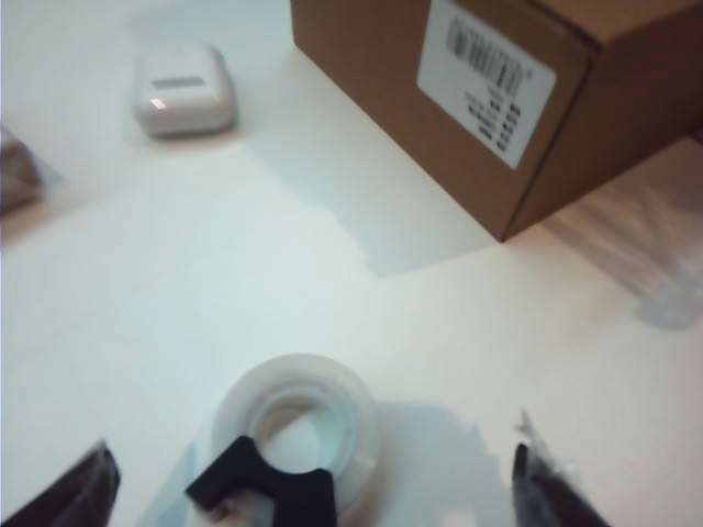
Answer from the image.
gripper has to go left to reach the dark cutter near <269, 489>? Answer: Yes
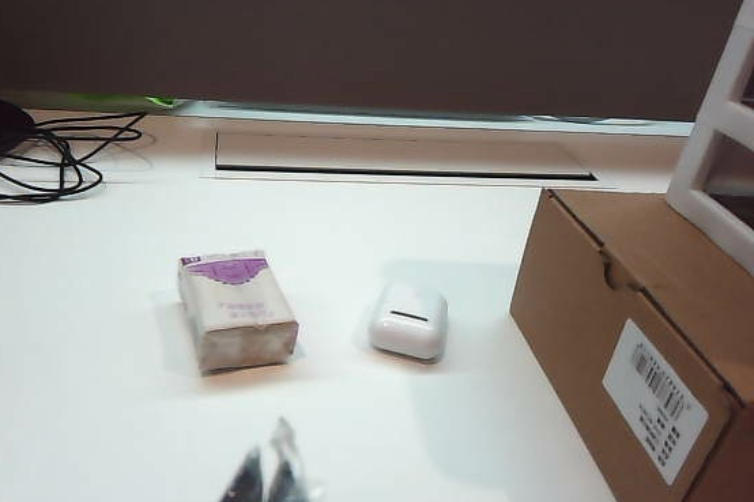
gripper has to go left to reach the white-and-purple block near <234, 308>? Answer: Yes
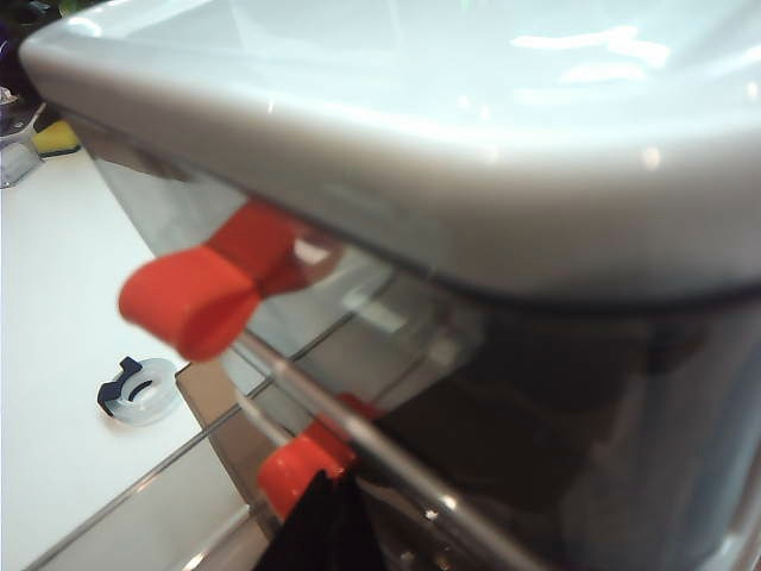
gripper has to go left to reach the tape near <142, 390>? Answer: Yes
